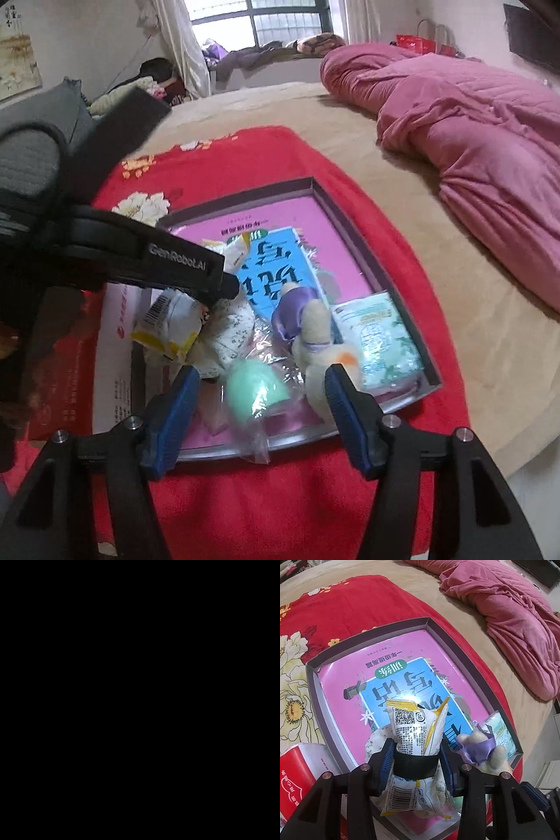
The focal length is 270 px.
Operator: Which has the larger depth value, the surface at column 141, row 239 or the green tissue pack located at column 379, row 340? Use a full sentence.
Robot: Seen from the camera, of the surface at column 141, row 239 and the green tissue pack located at column 379, row 340 the further one is the green tissue pack located at column 379, row 340.
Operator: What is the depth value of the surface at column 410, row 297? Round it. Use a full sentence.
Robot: From where the picture was taken, the surface at column 410, row 297 is about 0.22 metres away.
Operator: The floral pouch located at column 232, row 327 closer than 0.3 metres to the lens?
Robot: yes
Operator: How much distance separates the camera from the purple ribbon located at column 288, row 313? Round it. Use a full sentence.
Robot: The purple ribbon located at column 288, row 313 is at a depth of 0.18 metres.
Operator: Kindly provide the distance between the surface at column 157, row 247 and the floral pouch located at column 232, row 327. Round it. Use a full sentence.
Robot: The distance from the surface at column 157, row 247 to the floral pouch located at column 232, row 327 is 0.11 metres.
